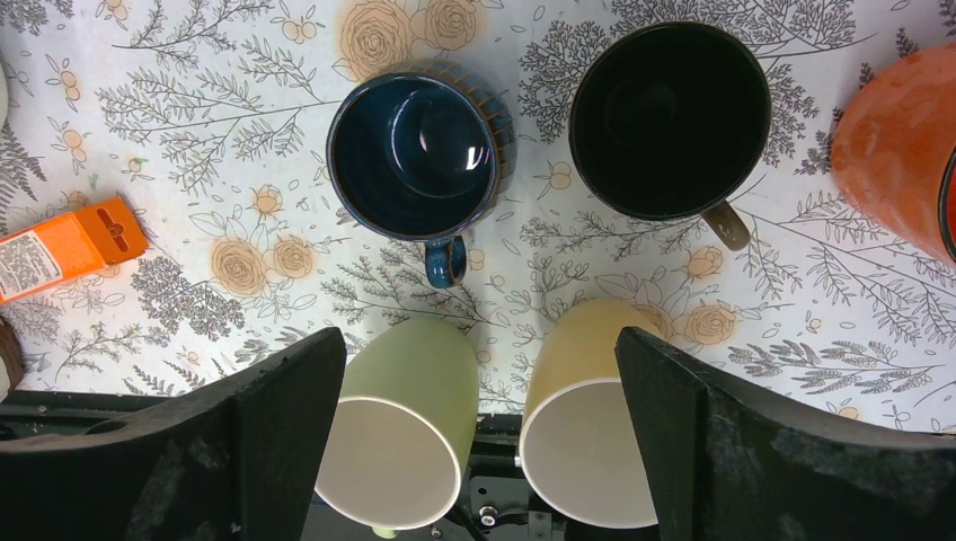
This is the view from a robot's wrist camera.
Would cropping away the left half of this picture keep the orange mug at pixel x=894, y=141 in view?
Yes.
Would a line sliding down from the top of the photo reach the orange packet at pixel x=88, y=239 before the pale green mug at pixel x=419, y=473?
Yes.
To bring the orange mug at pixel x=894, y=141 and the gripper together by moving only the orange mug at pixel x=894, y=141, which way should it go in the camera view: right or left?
Left.
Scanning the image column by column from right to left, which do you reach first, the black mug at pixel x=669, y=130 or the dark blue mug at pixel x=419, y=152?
The black mug.
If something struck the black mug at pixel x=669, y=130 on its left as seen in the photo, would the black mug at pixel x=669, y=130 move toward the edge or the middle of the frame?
The edge.
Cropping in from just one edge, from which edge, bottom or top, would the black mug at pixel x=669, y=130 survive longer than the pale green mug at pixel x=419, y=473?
Bottom.
